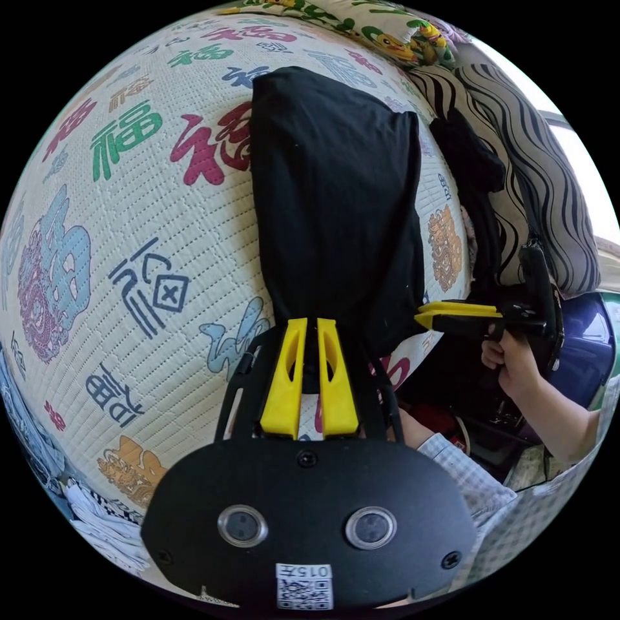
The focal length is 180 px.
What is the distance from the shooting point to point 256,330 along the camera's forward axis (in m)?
0.18

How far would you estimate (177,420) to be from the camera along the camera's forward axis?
152mm

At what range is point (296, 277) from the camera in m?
0.17

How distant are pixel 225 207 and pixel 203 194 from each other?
2.7 cm

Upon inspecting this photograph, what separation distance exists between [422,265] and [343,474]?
0.31 m

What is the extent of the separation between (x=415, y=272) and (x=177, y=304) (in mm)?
318

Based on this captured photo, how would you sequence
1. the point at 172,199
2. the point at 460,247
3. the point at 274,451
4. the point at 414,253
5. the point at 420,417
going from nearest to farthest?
1. the point at 274,451
2. the point at 172,199
3. the point at 414,253
4. the point at 460,247
5. the point at 420,417

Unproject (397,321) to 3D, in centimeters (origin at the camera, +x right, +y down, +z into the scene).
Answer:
(12.7, 0.8, 25.3)

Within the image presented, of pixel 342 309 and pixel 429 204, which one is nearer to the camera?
pixel 342 309

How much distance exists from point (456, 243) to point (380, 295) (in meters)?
0.37

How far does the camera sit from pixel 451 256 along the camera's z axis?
1.153 feet

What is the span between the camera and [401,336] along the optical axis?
271 mm

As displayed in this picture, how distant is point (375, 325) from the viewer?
0.759ft

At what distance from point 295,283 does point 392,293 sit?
5.47 inches

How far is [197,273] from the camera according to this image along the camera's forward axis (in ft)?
0.47

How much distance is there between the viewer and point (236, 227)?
0.15 metres

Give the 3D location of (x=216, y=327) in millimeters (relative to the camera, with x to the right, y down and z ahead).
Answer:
(-92, 10, 159)

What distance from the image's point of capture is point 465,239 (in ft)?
1.33

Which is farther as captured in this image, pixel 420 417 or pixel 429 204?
pixel 420 417

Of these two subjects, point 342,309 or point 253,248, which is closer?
point 253,248

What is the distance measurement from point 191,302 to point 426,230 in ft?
1.30

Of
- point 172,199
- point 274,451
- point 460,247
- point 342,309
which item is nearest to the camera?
point 274,451

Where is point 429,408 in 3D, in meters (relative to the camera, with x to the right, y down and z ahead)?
(0.673, 0.529, 0.835)
